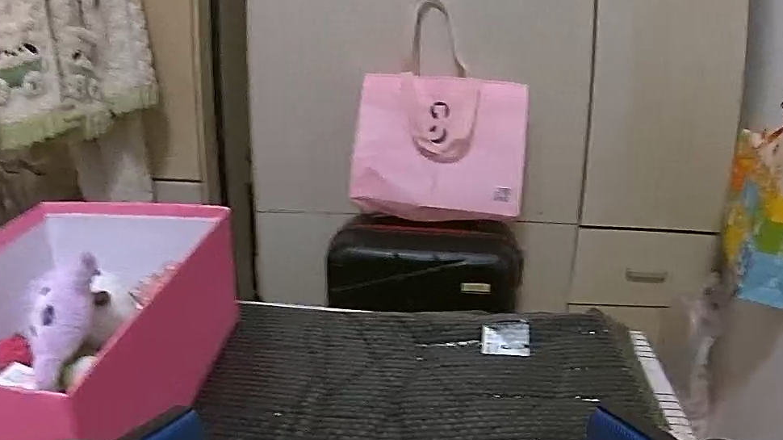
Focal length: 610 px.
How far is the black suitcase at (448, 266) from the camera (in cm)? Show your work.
Actual size ≈ 35.1 cm
Opposite edges: (326, 260), (521, 270)
Size in pixels = √((521 − 326)² + (270 − 260)²) = 195 px
Distance from the camera = focal length × actual size ÷ size in pixels = 610 × 35.1 ÷ 195 = 109.8 cm
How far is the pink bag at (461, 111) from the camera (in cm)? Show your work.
Actual size ≈ 30.8 cm
Opposite edges: (361, 101), (526, 119)
Size in pixels = √((526 − 361)² + (119 − 101)²) = 166 px
Distance from the camera = focal length × actual size ÷ size in pixels = 610 × 30.8 ÷ 166 = 113.2 cm
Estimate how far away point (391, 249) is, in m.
1.074
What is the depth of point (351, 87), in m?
1.156
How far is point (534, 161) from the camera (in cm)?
118.4
